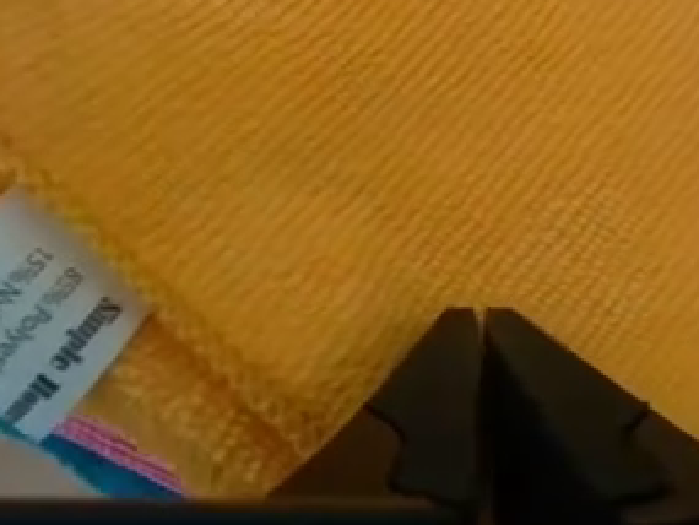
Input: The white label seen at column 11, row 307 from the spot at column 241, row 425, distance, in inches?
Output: 1.3 in
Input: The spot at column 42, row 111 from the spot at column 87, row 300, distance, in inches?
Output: 1.1 in
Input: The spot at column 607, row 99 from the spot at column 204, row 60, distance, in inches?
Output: 2.5 in
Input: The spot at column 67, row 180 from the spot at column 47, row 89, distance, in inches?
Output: 0.6 in
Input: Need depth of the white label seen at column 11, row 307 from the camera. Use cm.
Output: 10.3 cm
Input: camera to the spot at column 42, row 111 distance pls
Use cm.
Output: 11.1 cm
